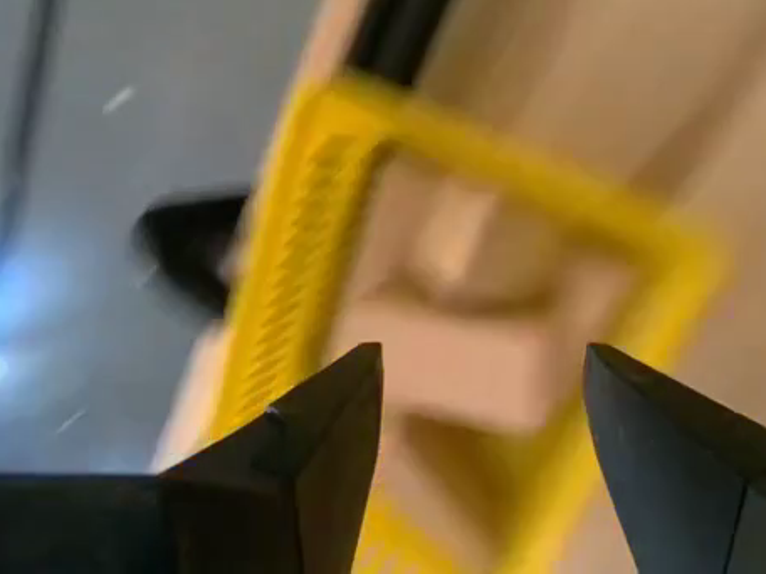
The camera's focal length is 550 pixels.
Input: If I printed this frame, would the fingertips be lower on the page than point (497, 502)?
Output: No.
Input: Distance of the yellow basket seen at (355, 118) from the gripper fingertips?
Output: 0.088 m.
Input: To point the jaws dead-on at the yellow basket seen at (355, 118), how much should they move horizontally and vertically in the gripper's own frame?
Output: 0.036 m left, then 0.045 m up.
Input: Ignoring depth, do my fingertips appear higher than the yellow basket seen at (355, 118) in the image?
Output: No.
